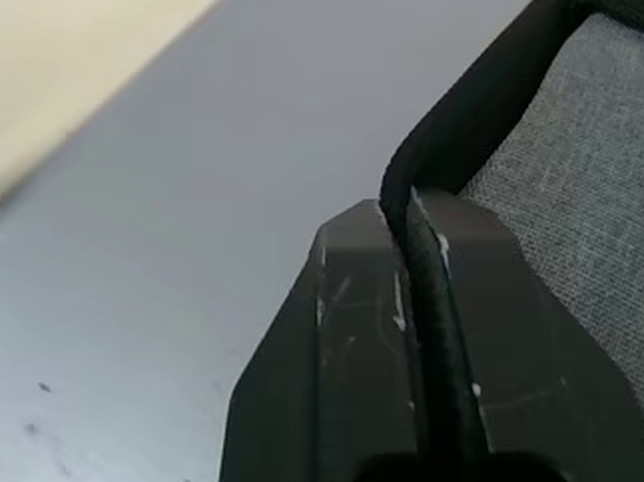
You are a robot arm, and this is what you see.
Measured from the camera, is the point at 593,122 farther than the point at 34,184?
no
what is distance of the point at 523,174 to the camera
approx. 11.0 centimetres
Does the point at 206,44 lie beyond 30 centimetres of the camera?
no
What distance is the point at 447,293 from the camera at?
approx. 7.2 centimetres
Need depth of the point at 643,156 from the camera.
approx. 11.3 centimetres
